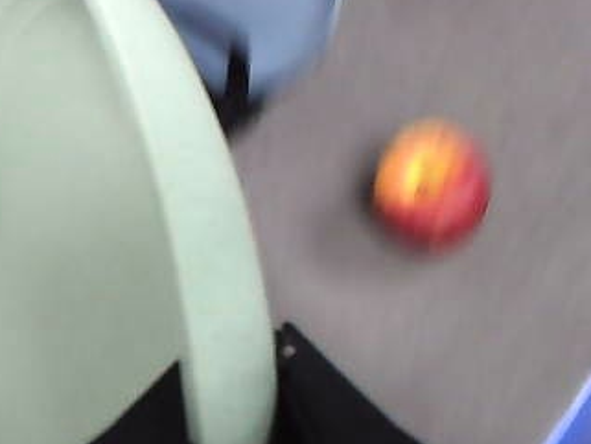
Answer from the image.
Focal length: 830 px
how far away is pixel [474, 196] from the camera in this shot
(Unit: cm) approximately 51.3 centimetres
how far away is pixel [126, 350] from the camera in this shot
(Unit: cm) approximately 17.4 centimetres
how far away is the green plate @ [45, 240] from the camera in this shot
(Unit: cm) approximately 20.3 centimetres
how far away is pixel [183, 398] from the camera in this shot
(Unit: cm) approximately 10.3 centimetres
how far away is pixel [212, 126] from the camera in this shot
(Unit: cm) approximately 10.5 centimetres
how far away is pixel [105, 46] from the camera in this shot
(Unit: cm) approximately 10.2 centimetres
